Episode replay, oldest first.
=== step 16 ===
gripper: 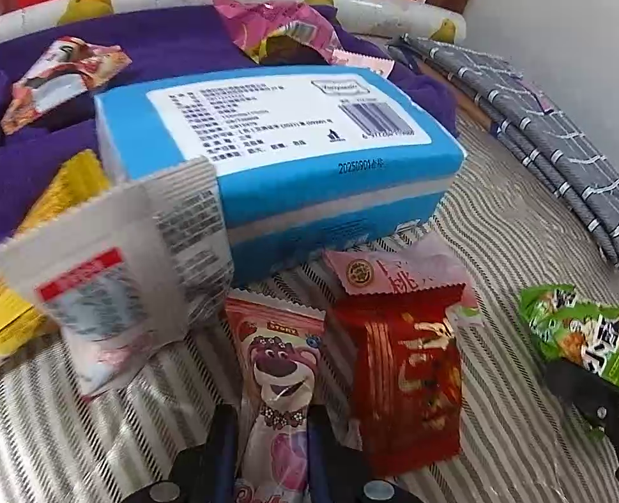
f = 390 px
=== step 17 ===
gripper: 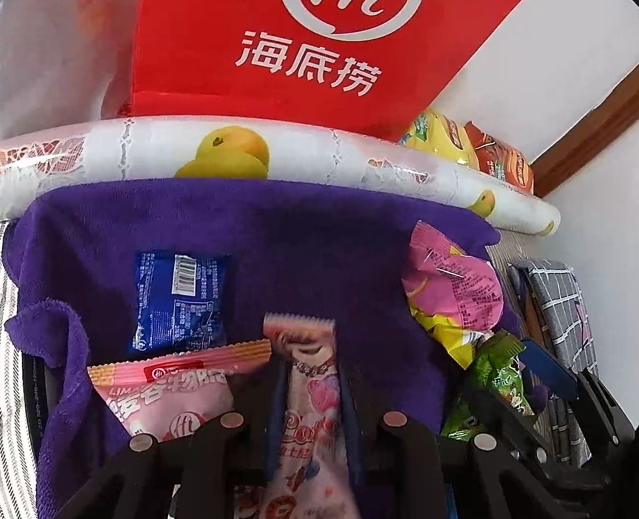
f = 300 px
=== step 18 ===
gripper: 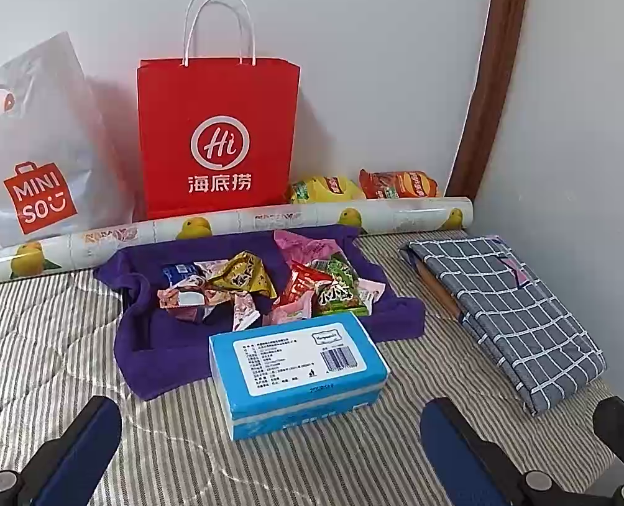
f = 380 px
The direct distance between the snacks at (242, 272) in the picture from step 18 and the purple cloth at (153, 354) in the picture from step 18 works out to 5.9 in.
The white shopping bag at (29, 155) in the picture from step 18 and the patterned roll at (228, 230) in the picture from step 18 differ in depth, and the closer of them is the white shopping bag.
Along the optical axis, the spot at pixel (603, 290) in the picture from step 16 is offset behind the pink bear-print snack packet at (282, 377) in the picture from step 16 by 5.7 in.
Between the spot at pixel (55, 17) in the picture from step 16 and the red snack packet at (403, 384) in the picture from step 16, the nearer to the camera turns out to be the red snack packet at (403, 384) in the picture from step 16.
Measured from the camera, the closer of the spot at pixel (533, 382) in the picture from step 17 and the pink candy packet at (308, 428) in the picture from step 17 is the pink candy packet at (308, 428) in the picture from step 17.
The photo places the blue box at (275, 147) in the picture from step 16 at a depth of 5.4 in.
